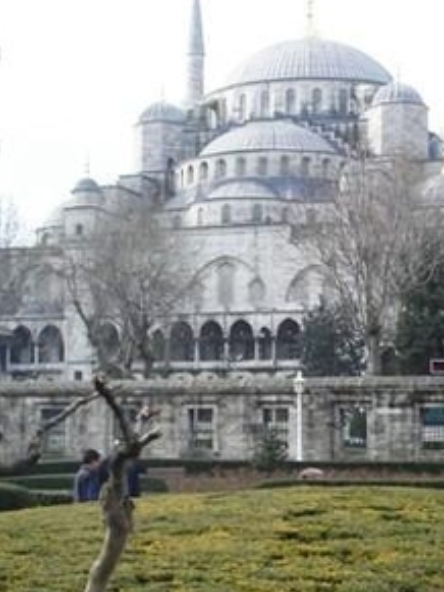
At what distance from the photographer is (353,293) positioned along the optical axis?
42841 millimetres

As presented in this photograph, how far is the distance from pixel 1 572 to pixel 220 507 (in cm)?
487

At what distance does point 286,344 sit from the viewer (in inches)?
2593

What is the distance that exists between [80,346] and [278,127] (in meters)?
21.4

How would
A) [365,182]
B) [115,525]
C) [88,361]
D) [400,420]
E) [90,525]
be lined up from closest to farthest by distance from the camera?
1. [115,525]
2. [90,525]
3. [400,420]
4. [365,182]
5. [88,361]

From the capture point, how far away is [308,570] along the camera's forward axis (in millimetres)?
7035

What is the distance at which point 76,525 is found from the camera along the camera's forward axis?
10.3m

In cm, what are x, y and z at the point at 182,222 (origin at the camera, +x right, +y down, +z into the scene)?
(-229, -423, 7251)

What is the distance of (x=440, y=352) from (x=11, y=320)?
33.2 m

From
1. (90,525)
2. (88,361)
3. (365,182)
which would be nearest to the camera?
(90,525)

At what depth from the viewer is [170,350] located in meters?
64.4

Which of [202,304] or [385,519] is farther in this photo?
[202,304]

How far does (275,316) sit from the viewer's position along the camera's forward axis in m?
66.0

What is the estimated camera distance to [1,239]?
163ft

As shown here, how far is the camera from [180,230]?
221ft

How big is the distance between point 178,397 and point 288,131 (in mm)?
44457

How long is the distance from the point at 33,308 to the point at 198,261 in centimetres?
920

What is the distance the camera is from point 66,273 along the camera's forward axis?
5279cm

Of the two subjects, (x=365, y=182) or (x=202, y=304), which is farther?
(x=202, y=304)

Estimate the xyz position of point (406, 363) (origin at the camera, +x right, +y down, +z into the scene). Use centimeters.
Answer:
(563, 205, 3778)

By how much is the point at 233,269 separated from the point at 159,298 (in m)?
21.8

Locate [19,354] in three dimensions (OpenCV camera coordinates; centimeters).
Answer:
(-1099, 322, 6799)

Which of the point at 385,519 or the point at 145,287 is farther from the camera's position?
the point at 145,287
